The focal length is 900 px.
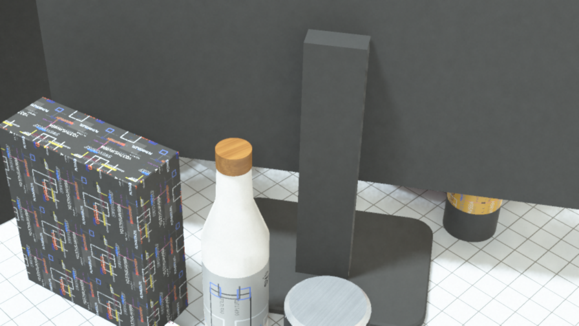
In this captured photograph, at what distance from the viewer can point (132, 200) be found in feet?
2.51

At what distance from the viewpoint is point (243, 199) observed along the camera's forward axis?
2.450 ft

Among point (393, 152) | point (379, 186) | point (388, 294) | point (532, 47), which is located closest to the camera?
point (532, 47)

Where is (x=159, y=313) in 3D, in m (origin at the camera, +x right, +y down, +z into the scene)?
(-0.124, 0.143, 0.859)

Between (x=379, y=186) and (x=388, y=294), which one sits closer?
(x=388, y=294)

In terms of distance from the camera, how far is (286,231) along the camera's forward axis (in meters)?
0.99

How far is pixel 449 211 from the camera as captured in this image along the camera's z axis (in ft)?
3.26

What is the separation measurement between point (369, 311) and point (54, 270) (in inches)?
12.96

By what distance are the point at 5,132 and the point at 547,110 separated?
485 mm

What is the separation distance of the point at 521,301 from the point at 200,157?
359 mm

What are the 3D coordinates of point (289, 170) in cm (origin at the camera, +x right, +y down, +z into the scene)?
(0.0, 0.7, 89.3)

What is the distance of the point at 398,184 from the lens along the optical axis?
0.88 m

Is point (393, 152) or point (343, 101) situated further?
point (393, 152)

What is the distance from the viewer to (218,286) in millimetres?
788

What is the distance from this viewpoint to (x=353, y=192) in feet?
2.82

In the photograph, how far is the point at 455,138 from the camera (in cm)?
83.5

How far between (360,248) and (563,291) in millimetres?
215

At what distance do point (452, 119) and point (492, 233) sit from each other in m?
0.22

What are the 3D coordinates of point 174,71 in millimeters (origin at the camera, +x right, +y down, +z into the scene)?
(-109, -86, 849)

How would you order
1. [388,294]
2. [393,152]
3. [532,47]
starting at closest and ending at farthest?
[532,47] < [393,152] < [388,294]

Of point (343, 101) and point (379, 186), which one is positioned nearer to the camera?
point (343, 101)

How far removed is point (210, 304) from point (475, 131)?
0.29m

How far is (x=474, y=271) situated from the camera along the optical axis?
0.96m
